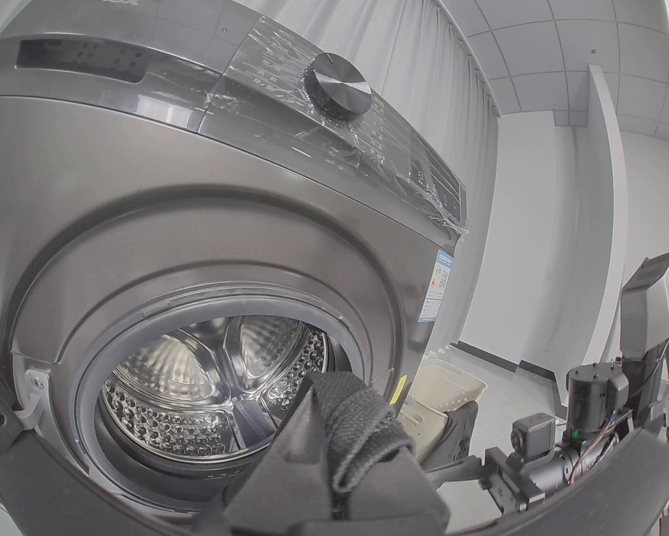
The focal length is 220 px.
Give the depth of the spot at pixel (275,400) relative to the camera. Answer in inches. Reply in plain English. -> The z-distance from the camera to the spot at pixel (275,400) is 19 inches.
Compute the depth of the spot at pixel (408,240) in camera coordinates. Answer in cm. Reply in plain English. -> Relative to the camera, the spot at pixel (408,240) sits at a depth of 25 centimeters.
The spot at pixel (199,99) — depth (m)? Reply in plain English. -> The spot at pixel (199,99) has a depth from the camera of 0.10 meters.
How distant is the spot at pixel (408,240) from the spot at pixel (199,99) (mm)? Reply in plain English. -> The estimated distance from the spot at pixel (408,240) to the spot at pixel (199,99) is 236 millimeters.
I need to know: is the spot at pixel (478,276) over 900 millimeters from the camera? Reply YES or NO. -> YES
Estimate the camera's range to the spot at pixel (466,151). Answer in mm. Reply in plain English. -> Along the camera's viewing axis, the spot at pixel (466,151) is 1467 millimeters out.
